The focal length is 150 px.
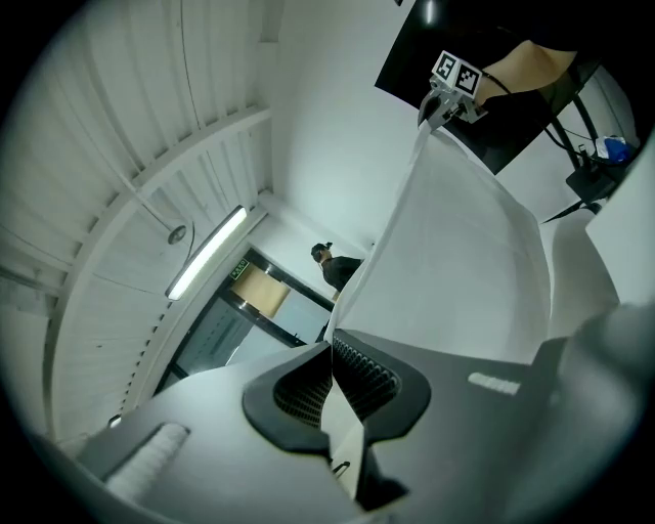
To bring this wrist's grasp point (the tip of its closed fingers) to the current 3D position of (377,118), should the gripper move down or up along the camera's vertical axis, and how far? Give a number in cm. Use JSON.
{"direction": "up", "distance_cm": 108.5}

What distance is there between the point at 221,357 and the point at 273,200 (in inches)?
105.62

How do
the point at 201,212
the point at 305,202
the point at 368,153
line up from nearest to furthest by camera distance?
the point at 368,153
the point at 201,212
the point at 305,202

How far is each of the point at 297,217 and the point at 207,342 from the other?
8.222 feet

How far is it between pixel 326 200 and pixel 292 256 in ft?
3.437

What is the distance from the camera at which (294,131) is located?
4.213 ft

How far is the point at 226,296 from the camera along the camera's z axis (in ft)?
7.272

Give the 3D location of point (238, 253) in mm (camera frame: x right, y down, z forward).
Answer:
(-1477, -60, 2295)

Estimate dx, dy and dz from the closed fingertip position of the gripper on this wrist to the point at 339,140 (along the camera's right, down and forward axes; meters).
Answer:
(0.074, -1.091, 1.075)

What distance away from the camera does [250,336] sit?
2134 mm

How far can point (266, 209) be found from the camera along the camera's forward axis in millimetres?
2451

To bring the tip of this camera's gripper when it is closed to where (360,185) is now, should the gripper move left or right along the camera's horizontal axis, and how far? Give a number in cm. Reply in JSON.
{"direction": "right", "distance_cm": 30.4}

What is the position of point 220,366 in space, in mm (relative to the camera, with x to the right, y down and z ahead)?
(-1733, 1745, 1831)

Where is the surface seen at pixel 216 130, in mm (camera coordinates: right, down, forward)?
(-898, -1003, 845)

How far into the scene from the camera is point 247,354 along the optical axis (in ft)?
6.627

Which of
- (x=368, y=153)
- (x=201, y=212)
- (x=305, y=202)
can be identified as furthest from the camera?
(x=305, y=202)

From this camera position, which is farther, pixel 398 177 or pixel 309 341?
pixel 309 341

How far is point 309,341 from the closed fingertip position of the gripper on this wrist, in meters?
2.634

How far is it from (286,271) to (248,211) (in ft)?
3.927

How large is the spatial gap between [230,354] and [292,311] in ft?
4.051

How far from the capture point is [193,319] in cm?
191.1

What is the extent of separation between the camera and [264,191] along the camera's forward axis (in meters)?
2.319

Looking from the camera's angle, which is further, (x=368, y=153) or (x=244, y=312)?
(x=244, y=312)

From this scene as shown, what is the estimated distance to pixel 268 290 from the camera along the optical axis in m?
2.450

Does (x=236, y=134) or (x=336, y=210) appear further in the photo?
(x=336, y=210)

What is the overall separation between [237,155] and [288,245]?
146.5 centimetres

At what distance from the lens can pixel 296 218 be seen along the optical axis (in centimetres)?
232.9
